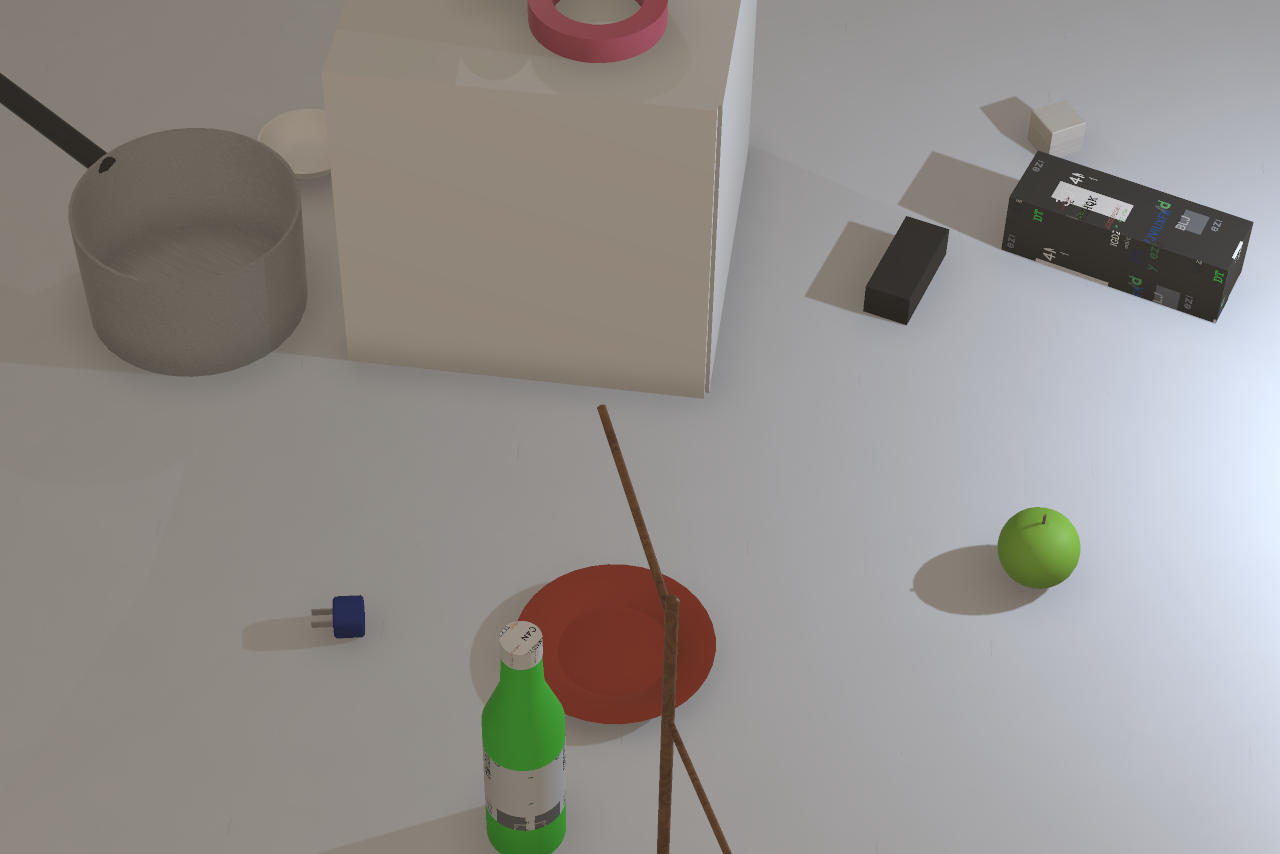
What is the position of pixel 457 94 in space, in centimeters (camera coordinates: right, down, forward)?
(-14.4, -26.2, 212.2)

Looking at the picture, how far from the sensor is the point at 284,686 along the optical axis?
212.1 centimetres

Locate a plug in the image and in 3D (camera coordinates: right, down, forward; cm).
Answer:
[344,617], at (-23.4, 15.1, 213.6)

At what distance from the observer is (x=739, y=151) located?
7.920 ft

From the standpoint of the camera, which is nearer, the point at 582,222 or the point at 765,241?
the point at 582,222

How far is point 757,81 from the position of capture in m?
2.629

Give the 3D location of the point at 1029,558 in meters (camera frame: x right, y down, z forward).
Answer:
(0.312, 0.105, 2.159)

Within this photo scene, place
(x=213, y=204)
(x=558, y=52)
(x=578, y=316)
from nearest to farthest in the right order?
(x=558, y=52) < (x=578, y=316) < (x=213, y=204)

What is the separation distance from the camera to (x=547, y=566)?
7.245 feet

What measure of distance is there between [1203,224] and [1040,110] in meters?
0.226

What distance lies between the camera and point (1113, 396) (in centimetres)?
234.8

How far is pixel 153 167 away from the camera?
2.413 metres

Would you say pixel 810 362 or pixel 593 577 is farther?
pixel 810 362

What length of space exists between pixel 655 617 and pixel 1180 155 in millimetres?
761

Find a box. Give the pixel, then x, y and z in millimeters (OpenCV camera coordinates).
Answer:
[1126, 236], at (432, -169, 2390)

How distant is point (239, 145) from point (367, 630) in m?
0.497

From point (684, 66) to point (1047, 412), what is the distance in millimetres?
464

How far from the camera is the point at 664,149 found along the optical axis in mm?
2135

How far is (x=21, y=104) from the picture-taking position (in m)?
2.392
